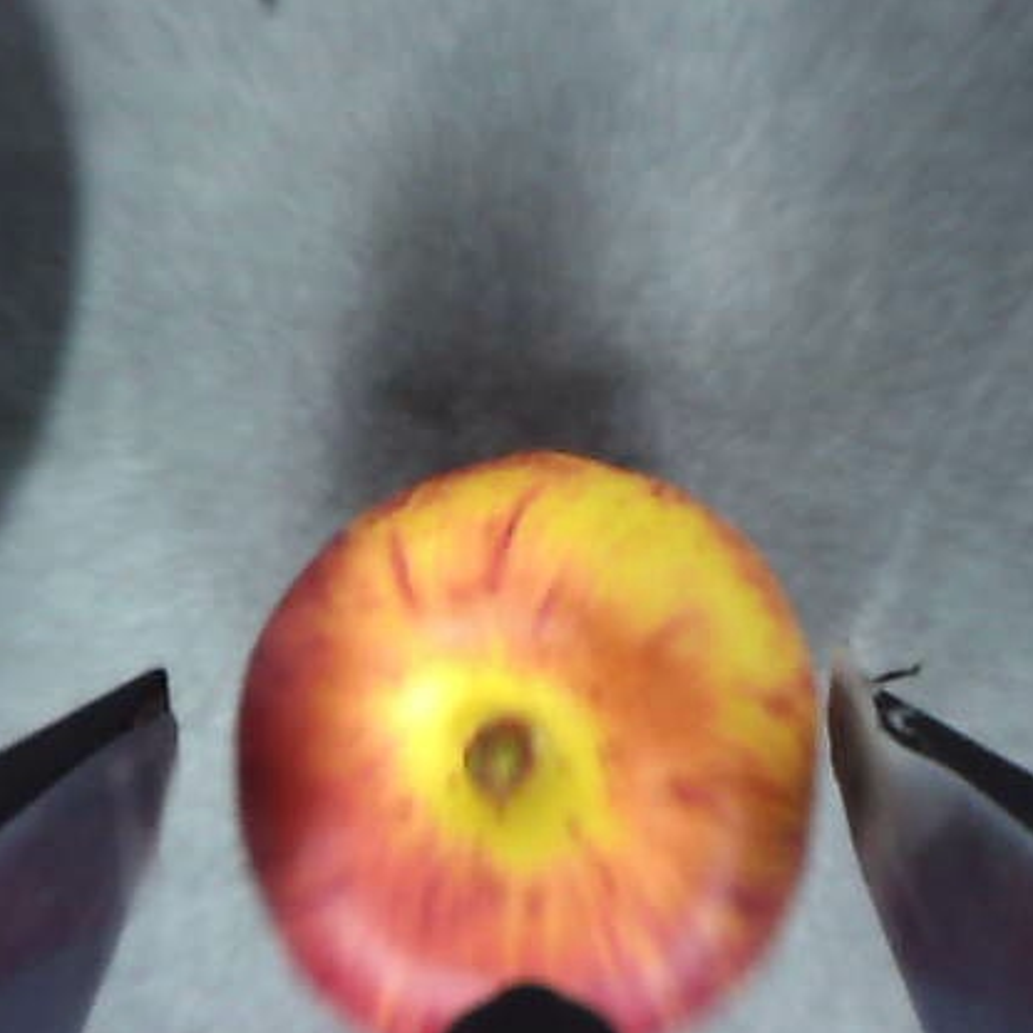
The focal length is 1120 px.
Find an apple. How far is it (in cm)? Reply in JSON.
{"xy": [527, 713], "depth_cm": 12.2}
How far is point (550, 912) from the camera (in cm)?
11.9
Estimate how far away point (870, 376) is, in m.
0.18
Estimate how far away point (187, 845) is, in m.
0.18
